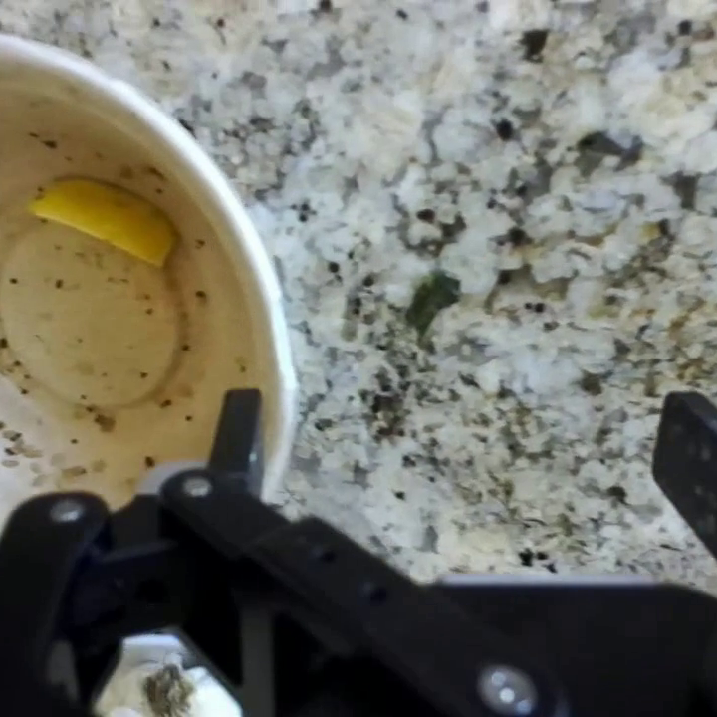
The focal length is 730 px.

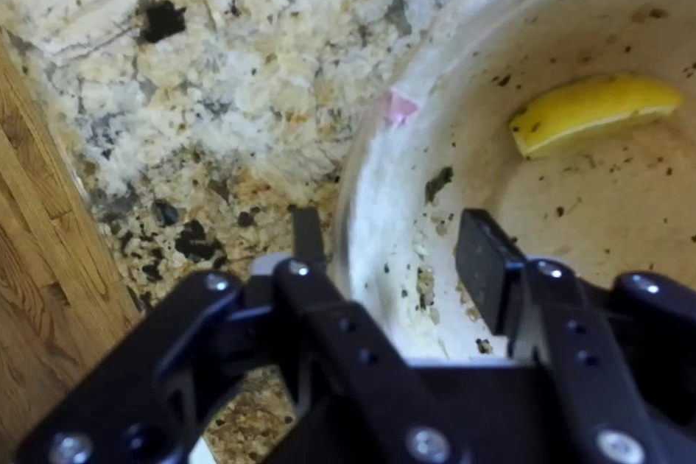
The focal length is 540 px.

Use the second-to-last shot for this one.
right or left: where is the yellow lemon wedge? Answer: left
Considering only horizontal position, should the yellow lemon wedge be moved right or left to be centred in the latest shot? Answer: left
